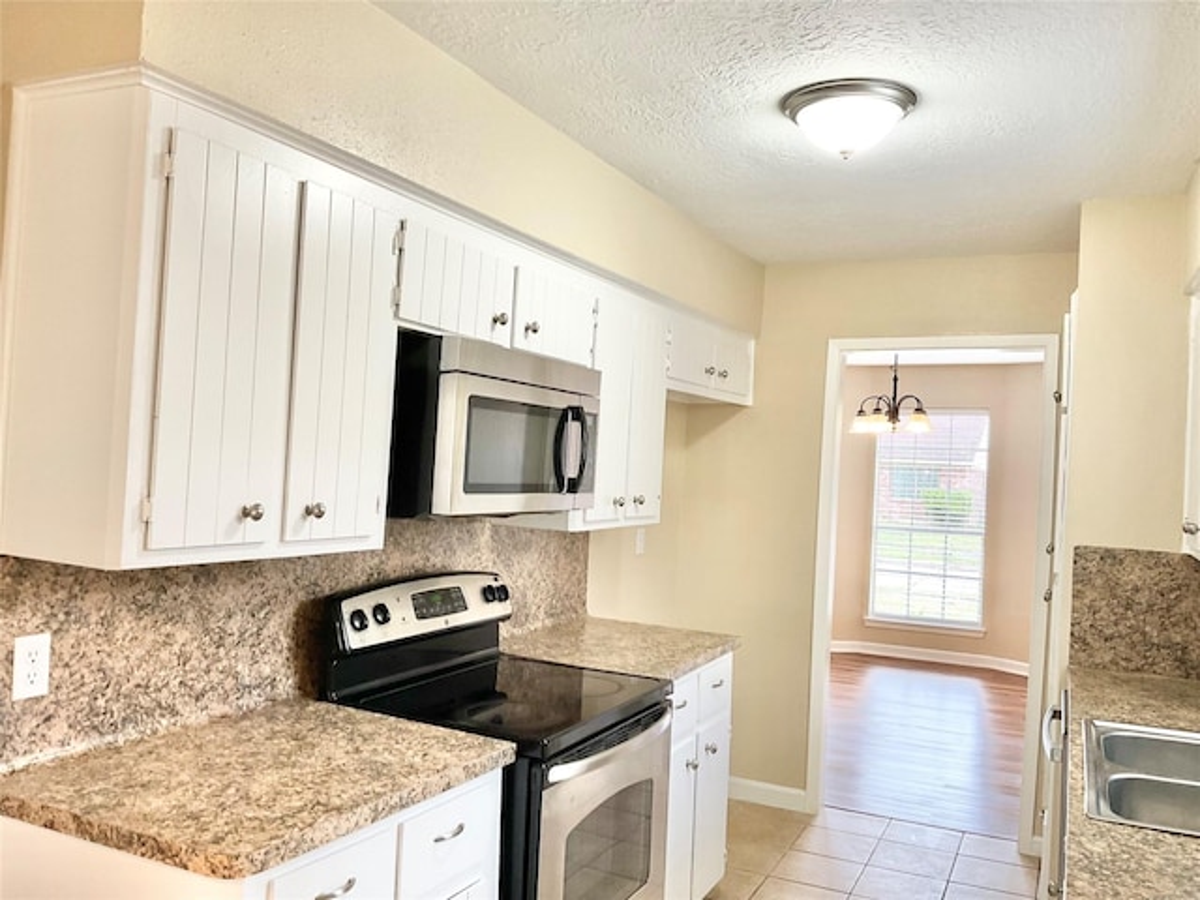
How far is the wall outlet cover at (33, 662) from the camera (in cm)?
175.8
